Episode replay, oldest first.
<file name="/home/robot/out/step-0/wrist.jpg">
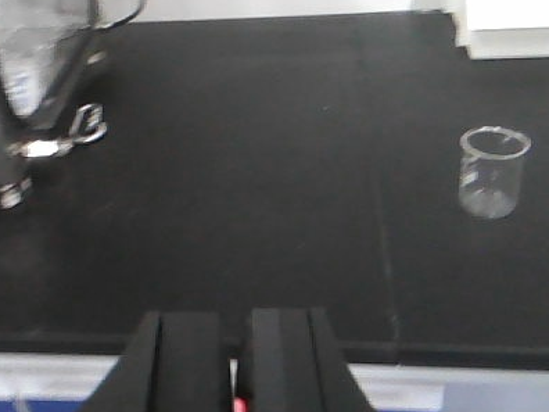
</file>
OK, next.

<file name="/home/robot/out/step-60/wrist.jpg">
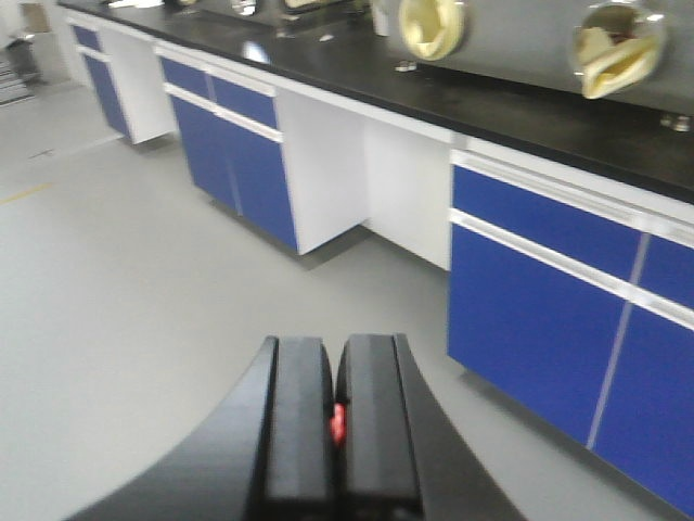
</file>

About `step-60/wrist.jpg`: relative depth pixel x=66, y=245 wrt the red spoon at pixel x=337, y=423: 80.2 in
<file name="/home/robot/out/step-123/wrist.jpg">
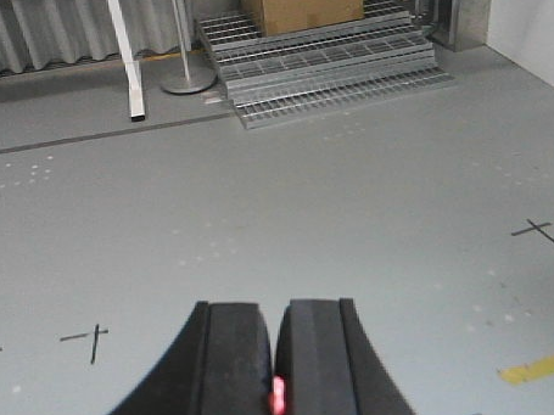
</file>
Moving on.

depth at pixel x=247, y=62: 99.7 in
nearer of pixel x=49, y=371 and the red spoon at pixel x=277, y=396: the red spoon at pixel x=277, y=396
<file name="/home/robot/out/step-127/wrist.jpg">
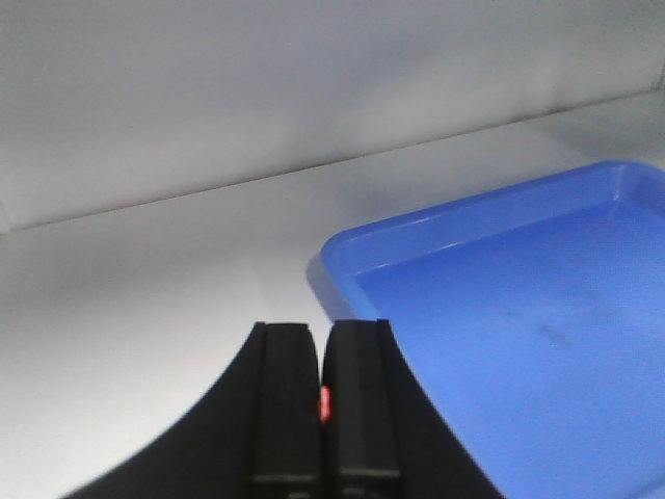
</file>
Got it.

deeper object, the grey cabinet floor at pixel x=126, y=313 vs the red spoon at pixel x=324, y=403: the grey cabinet floor
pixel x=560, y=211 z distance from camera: 18.0 in
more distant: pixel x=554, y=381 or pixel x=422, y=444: pixel x=554, y=381
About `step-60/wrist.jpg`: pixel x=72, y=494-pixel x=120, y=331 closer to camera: pixel x=72, y=494
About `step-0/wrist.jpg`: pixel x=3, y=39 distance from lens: 30.7 in
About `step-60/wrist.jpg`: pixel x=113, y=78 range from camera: 99.5 in
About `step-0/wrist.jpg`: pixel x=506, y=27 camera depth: 34.8 in
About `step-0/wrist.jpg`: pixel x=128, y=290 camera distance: 23.3 in
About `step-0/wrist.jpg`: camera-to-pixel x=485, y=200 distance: 25.4 in
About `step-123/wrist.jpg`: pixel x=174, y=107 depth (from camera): 100.8 in
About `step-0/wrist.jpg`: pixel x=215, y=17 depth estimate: 44.4 in
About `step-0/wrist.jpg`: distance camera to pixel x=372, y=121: 32.2 in
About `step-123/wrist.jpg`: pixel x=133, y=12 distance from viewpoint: 115.7 in
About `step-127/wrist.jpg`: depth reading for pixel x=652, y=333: 13.2 in
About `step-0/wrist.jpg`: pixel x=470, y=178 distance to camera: 25.4 in
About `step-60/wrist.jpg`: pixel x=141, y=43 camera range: 99.9 in
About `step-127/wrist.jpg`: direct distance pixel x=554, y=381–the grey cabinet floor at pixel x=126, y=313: 11.7 in
